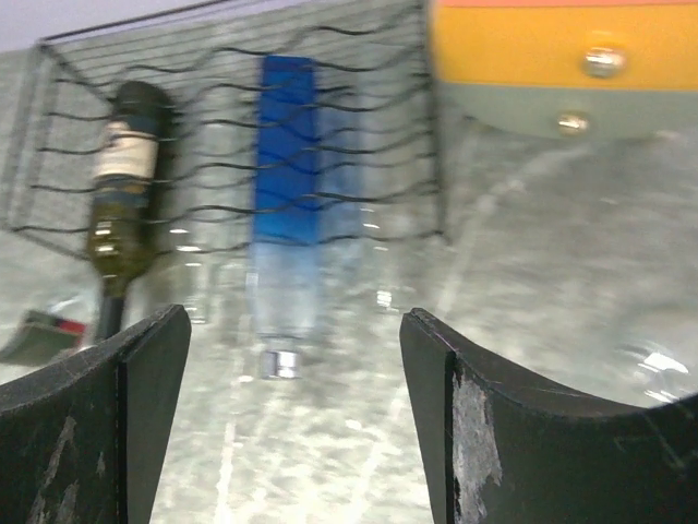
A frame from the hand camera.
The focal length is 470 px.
So which is further, the spot at (209, 462) or the spot at (199, 225)?
[A] the spot at (209, 462)
[B] the spot at (199, 225)
B
Check whether the distance from the camera to the spot at (26, 476) exceeds 6.2 inches.
[A] Yes
[B] No
B
How far back from the lens is the spot at (211, 27)?
[A] 23.4 inches
[B] 11.3 inches
[C] 5.5 inches
[D] 48.4 inches
A
Is the spot at (15, 153) or is the spot at (165, 231) the farther one from the camera?
[A] the spot at (165, 231)
[B] the spot at (15, 153)
B
